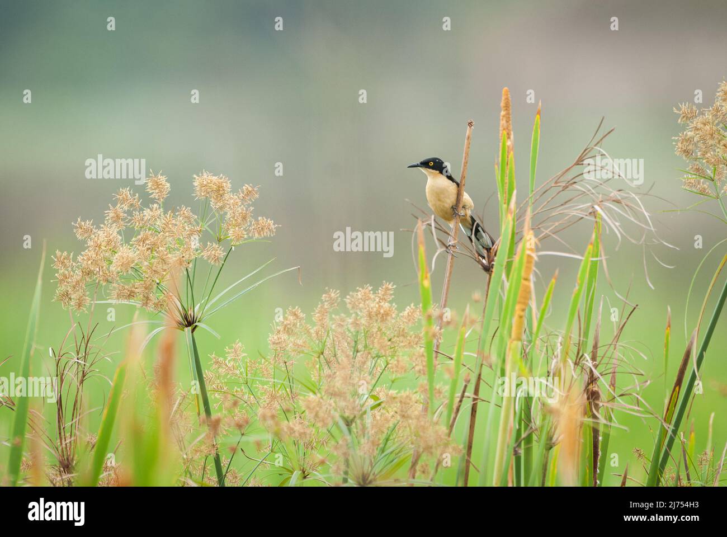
What's the grasp width for the bird at [447, 207] in millimetres? -> roughly 64 millimeters
checking depth order, the bird at [447, 207] or the dried brown stem at [453, 229] nearer the camera? -> Closer: the dried brown stem
Width across the dried brown stem at [453, 229], please. (in millimetres) -> Best guess: 9 millimeters.
